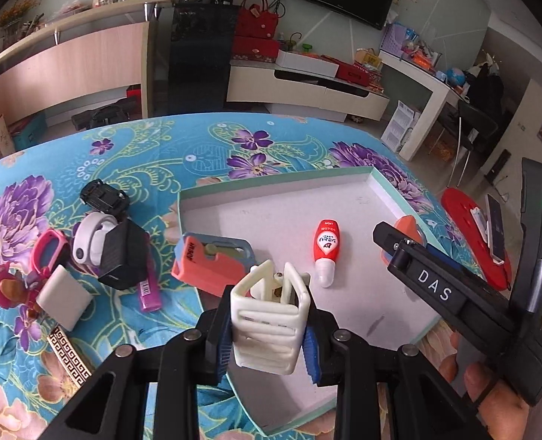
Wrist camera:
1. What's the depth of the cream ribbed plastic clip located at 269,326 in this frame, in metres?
0.088
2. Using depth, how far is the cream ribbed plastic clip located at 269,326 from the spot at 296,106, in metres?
1.579
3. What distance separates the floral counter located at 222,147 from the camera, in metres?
0.326
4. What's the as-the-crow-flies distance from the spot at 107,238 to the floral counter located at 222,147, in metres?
0.213
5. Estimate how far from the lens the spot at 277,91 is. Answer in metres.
1.248
